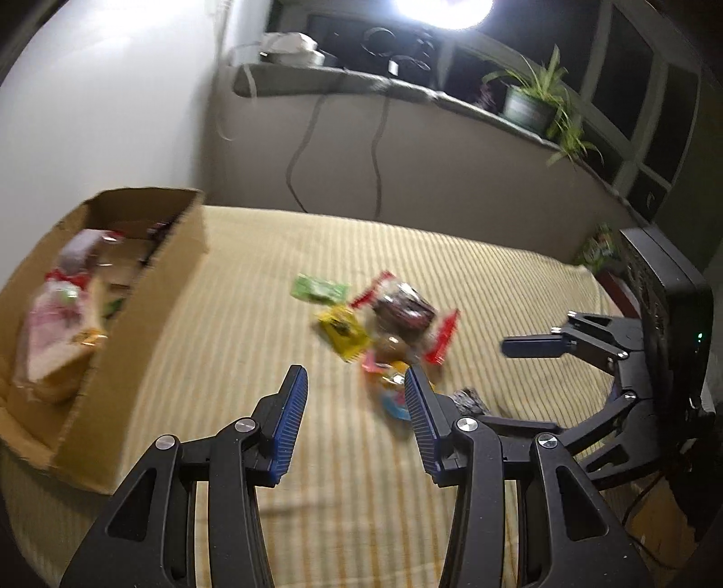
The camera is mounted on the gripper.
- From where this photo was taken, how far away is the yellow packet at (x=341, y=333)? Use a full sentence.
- From the lens, the yellow packet at (x=341, y=333) is about 208 millimetres away.
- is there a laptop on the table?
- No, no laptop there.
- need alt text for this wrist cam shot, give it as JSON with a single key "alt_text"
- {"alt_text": "Black robot grippers over a striped tablecloth with a few colourful wrapped items in the middle and an open cardboard box on the left."}
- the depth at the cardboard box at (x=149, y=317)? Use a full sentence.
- From the lens, the cardboard box at (x=149, y=317) is about 151 millimetres away.
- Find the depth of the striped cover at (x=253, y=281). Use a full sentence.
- The distance from the camera to the striped cover at (x=253, y=281) is 235 millimetres.
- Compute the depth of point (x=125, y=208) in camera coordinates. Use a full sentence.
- The distance from the camera to point (x=125, y=208) comes out to 214 millimetres.
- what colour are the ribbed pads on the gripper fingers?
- The ribbed finger pads are blue.
